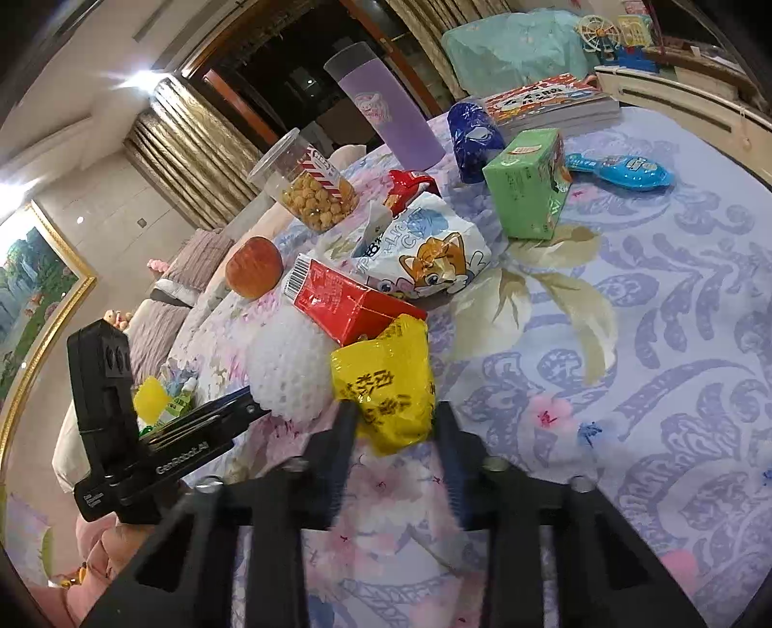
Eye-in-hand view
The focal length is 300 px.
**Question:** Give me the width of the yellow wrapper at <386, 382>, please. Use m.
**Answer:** About 0.041 meters.

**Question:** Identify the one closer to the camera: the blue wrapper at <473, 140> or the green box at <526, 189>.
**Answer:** The green box.

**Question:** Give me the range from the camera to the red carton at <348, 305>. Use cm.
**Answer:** About 14.5 centimeters.

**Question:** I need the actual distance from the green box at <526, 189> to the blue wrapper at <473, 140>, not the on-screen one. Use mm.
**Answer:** About 97 millimeters.

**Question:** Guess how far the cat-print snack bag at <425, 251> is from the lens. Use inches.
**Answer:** About 6.1 inches.

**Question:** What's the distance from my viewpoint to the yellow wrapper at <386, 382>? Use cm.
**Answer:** About 11.3 centimeters.

